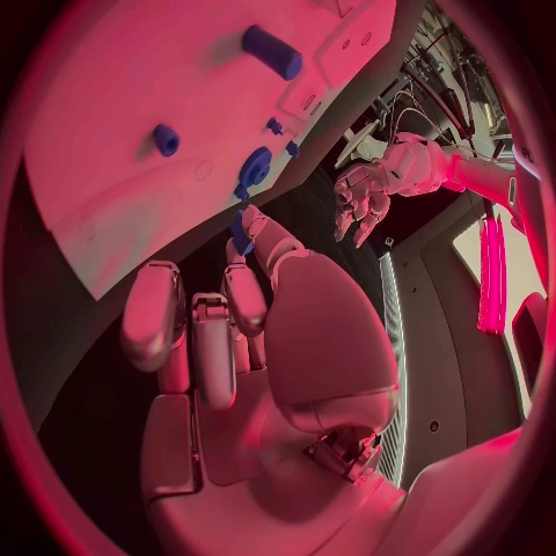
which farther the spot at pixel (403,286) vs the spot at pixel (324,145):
The spot at pixel (403,286).
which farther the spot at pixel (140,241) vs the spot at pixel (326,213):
The spot at pixel (326,213).
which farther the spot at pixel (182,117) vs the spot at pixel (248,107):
The spot at pixel (248,107).
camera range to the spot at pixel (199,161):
12.6 centimetres.
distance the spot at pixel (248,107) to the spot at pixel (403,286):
250.9 centimetres.
